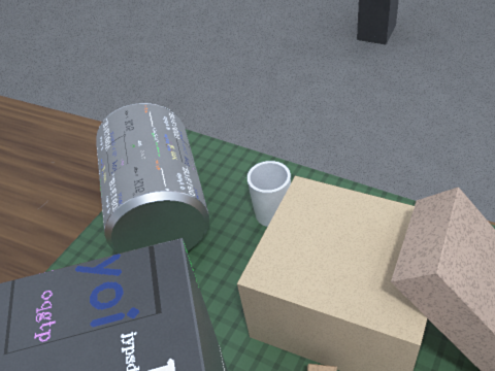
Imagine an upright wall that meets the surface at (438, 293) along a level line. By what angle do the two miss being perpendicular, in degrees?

90°

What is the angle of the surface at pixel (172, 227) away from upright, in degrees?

0°

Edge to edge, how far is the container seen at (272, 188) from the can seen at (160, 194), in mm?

34 mm

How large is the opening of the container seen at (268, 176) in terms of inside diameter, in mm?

29 mm

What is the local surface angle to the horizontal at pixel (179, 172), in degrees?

43°

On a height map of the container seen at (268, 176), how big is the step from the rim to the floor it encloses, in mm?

41 mm

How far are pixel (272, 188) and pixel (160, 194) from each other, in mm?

104 mm

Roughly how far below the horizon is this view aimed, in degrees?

47°

